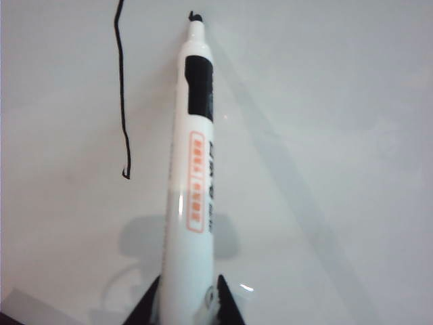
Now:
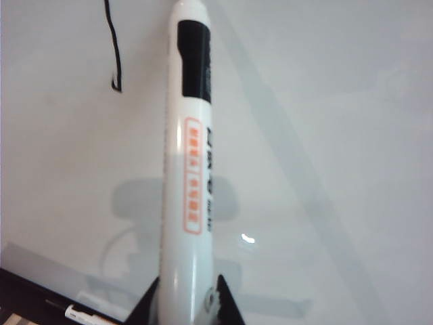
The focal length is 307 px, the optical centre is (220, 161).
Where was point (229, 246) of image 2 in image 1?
hidden
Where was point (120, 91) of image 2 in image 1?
[128, 178]
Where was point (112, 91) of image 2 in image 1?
[122, 177]
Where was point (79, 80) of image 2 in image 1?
[97, 168]
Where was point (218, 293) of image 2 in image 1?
on the gripper
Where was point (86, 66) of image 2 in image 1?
[104, 159]
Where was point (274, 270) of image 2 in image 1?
out of view
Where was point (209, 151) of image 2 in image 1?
moved
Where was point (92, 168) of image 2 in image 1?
[100, 234]
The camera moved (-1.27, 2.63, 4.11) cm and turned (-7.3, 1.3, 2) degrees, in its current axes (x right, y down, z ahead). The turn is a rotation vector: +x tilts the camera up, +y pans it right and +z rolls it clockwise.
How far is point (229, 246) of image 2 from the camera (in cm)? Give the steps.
Same point in image 1: hidden, so can't triangulate
Depth by eye ≈ 21.8 cm
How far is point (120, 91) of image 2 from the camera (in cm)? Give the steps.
Same point in image 1: (128, 178)
Lens distortion: small
With the camera's turn undone = (128, 178) rotated by (7.3, -1.3, -2) degrees = (120, 142)
Parallax in y = 142 - 91 = 51 px
Pixels from centre = 142 - 161 = -19 px
Depth = (focal length · move down - pixels from centre · move ahead) / parallax = (307 · 2.63 - (-19) · 4.11) / 51 = (807.41 - (-78.09)) / 51 = 885.5 / 51 = 17.4 cm
